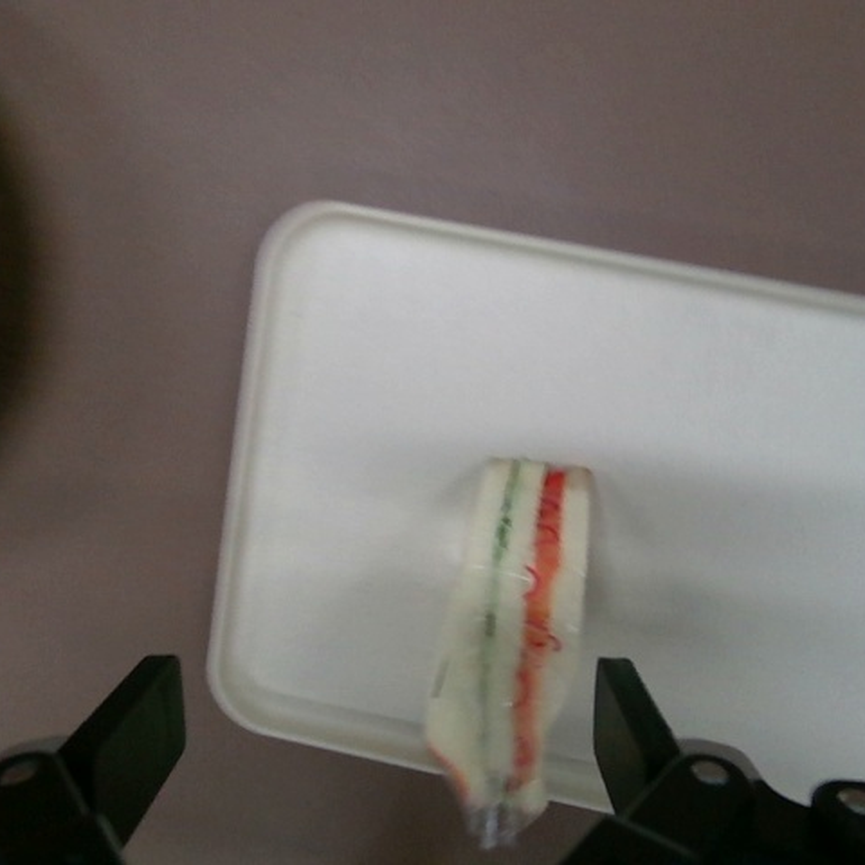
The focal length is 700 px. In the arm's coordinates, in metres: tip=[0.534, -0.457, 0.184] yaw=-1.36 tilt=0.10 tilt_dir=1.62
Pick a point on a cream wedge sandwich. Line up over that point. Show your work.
Cream wedge sandwich: pixel (514, 631)
Going straight down, the gripper lands at: (457, 495)
Error right in the image ≈ 0.028 m
Error up in the image ≈ -0.047 m
Image right, in the arm's axes = (cos(yaw), sin(yaw)) = (cos(-1.36), sin(-1.36)) = (0.209, -0.978)
Image up, in the arm's axes = (-sin(yaw), cos(yaw)) = (0.978, 0.209)
Move = error right · image right + error up · image up = 0.028 · (0.209, -0.978) + (-0.047) · (0.978, 0.209) = (-0.040, -0.037) m
Target = tip + move = (0.534, -0.457) + (-0.040, -0.037) = (0.494, -0.494) m
Distance to move = √((-0.040)² + (-0.037)²) = 0.054 m
Already lined up (within 0.02 m)? 0.054 ≥ 0.02, so no
